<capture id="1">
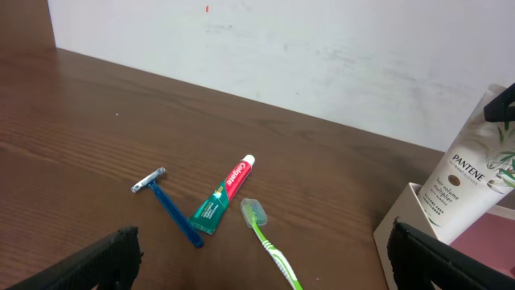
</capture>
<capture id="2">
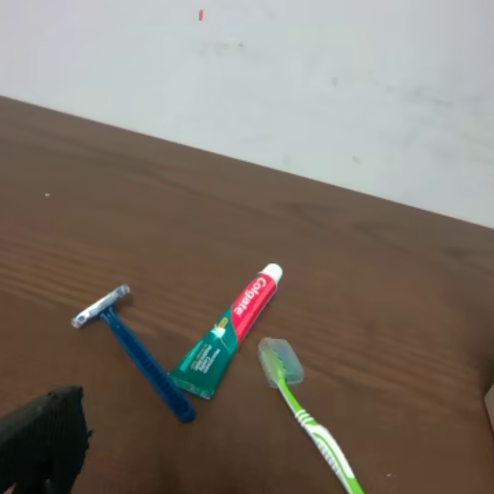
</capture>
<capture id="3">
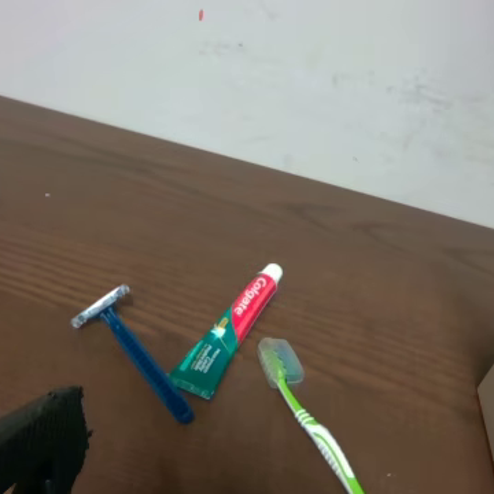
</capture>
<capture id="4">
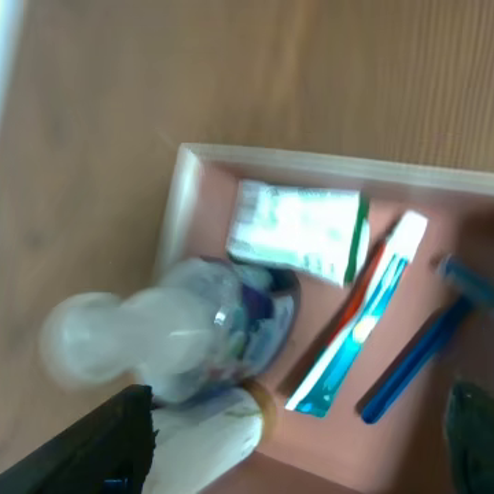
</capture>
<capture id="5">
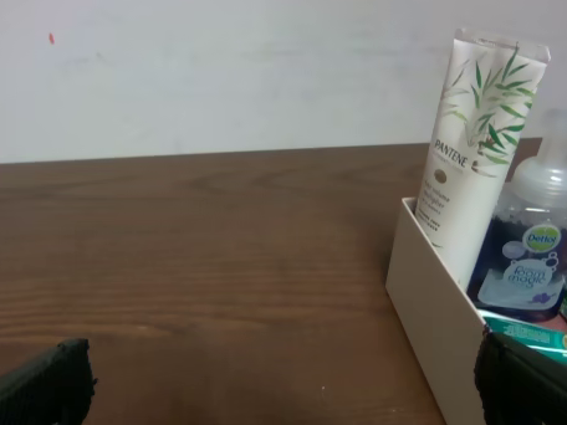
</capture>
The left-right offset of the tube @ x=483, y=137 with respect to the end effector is 12 centimeters right.
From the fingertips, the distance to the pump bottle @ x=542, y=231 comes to 26 centimeters.
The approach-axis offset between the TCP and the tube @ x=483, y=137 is 15 centimeters.
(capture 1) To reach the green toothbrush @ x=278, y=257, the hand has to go right.
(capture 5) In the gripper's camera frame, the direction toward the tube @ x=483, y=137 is up.
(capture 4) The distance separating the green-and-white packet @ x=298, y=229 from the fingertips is 20 centimeters.
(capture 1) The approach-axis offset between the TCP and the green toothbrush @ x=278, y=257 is 12 centimeters.
